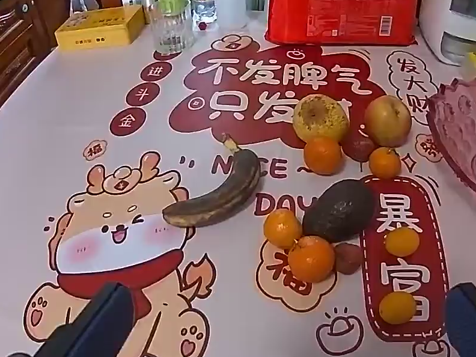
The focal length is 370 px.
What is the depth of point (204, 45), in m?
0.66
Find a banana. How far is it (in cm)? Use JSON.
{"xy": [211, 208], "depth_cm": 38.3}
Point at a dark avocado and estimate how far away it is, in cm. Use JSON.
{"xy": [345, 208], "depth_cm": 36.2}
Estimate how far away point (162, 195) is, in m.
0.42
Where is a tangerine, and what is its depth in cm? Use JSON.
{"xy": [311, 260], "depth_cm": 33.8}
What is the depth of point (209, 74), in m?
0.59
